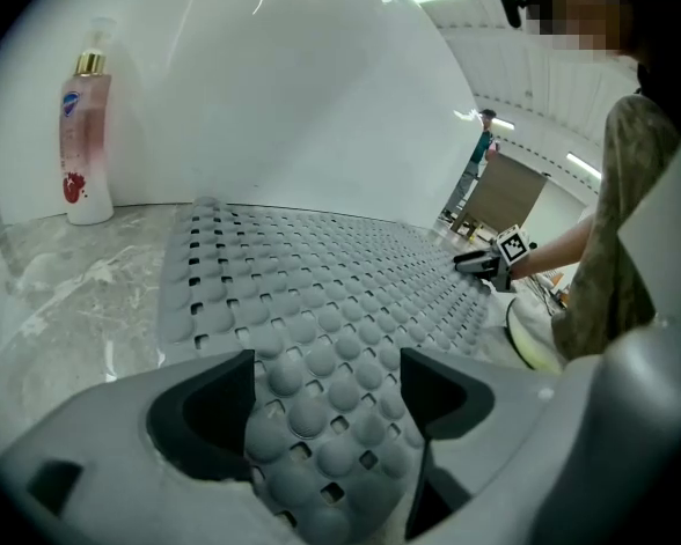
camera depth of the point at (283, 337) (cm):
11.8
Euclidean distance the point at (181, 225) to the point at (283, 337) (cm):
18.7
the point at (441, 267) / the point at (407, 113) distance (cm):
37.2
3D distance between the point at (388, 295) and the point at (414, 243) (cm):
30.6
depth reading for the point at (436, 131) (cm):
38.1
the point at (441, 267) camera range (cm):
39.3
